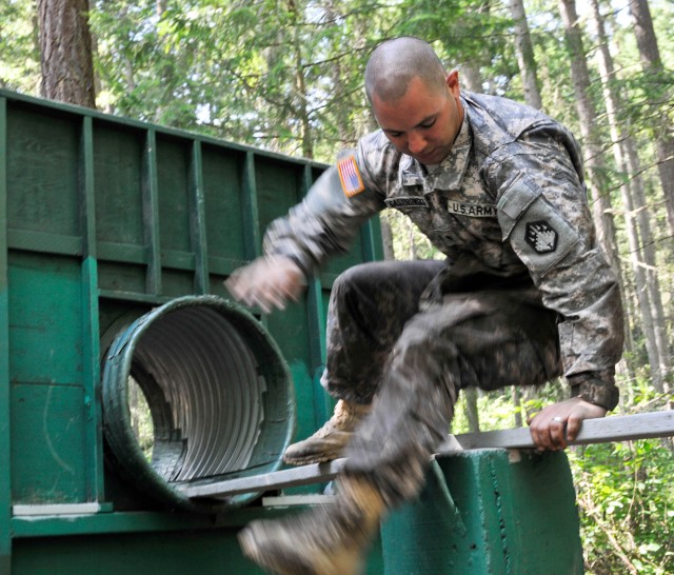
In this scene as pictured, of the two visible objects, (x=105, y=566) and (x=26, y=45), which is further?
(x=26, y=45)

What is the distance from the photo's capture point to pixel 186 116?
34.3 ft

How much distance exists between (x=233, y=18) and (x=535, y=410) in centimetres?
556

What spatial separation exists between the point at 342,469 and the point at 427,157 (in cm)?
106

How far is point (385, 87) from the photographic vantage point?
2645mm

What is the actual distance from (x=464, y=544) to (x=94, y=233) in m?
2.62

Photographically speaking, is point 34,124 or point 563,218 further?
point 34,124

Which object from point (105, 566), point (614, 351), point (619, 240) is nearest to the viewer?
point (614, 351)

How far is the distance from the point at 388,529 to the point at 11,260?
2271 mm

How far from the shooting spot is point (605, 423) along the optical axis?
2.46 meters

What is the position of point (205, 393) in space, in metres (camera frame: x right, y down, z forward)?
(-0.77, 0.63, 5.17)

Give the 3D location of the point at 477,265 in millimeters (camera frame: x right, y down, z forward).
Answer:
(487, -75, 3033)

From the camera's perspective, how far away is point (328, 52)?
1135 cm

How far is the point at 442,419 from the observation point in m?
2.54

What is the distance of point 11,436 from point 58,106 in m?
1.68

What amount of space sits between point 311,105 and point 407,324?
835 centimetres

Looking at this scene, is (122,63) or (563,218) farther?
(122,63)

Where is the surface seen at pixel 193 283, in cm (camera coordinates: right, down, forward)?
(-80, -2, 485)

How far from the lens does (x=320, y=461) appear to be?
3.23m

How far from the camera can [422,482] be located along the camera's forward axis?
8.93 feet

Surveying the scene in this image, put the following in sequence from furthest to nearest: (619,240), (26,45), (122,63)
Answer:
(619,240) → (26,45) → (122,63)

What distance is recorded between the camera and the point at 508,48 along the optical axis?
1105 centimetres

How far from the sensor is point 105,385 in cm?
414
